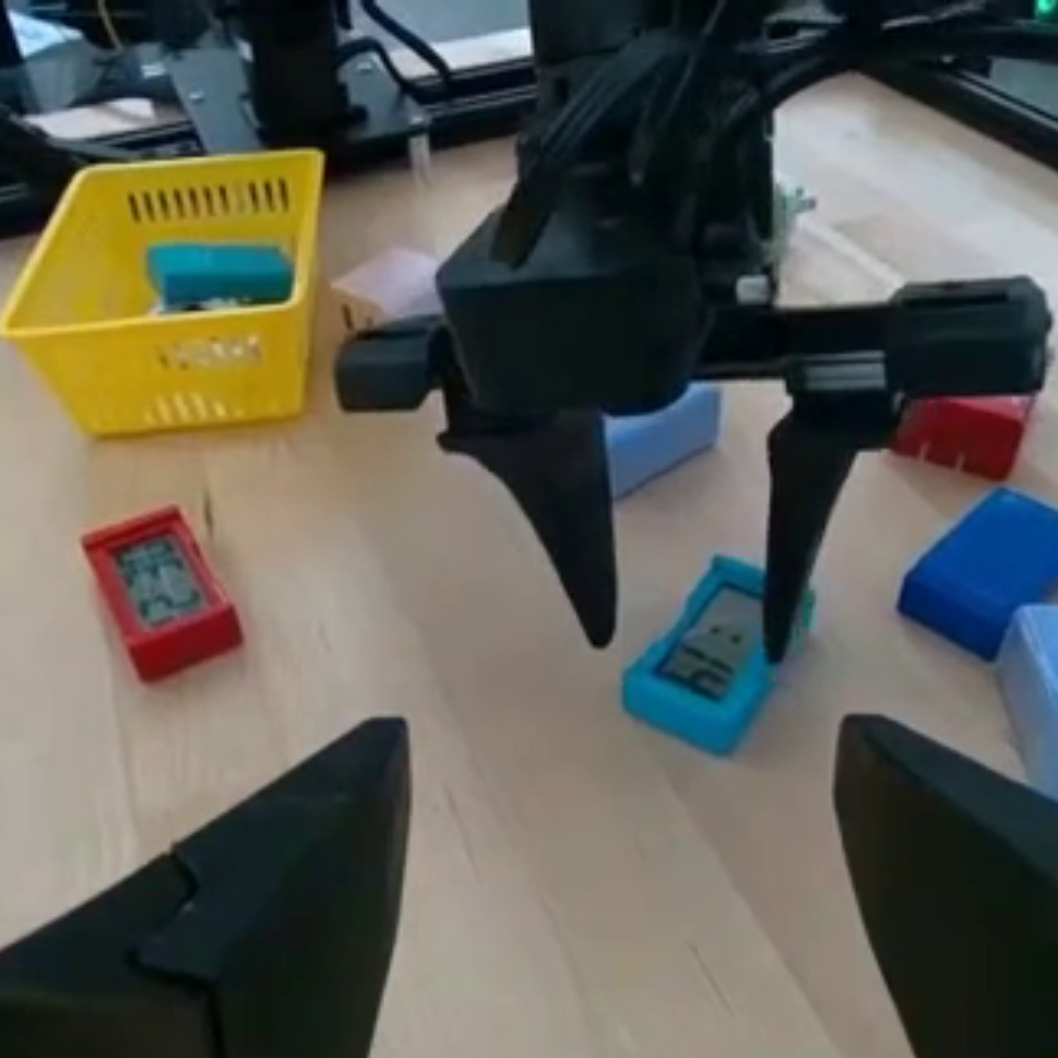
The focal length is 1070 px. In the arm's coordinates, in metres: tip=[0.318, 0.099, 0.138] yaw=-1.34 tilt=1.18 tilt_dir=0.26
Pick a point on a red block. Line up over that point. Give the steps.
Red block: pixel (958, 430)
Spot straight below the gripper: below the image
Offset right in the image ~ 0.130 m
Offset up in the image ~ 0.251 m
Image right, in the arm's axes = (cos(yaw), sin(yaw)) = (cos(-1.34), sin(-1.34)) = (0.229, -0.973)
Image up, in the arm's axes = (-sin(yaw), cos(yaw)) = (0.973, 0.229)
Move = offset right * image right + offset up * image up = 0.130 * (0.229, -0.973) + 0.251 * (0.973, 0.229) = (0.274, -0.069) m
Goal = tip + move = (0.318, 0.099) + (0.274, -0.069) = (0.592, 0.030) m
Distance to move = sqrt(0.274**2 + (-0.069)**2) = 0.283 m
Lined up before moving (within 0.02 m)? 0.283 >= 0.02, so no
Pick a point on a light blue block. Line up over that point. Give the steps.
Light blue block: pixel (653, 440)
Spot straight below the gripper: below the image
Offset right in the image ~ 0.020 m
Offset up in the image ~ 0.248 m
Image right, in the arm's axes = (cos(yaw), sin(yaw)) = (cos(-1.34), sin(-1.34)) = (0.229, -0.973)
Image up, in the arm's axes = (-sin(yaw), cos(yaw)) = (0.973, 0.229)
Move = offset right * image right + offset up * image up = 0.020 * (0.229, -0.973) + 0.248 * (0.973, 0.229) = (0.246, 0.037) m
Goal = tip + move = (0.318, 0.099) + (0.246, 0.037) = (0.564, 0.136) m
Distance to move = sqrt(0.246**2 + 0.037**2) = 0.249 m
Lined up before moving (within 0.02 m)? 0.249 >= 0.02, so no
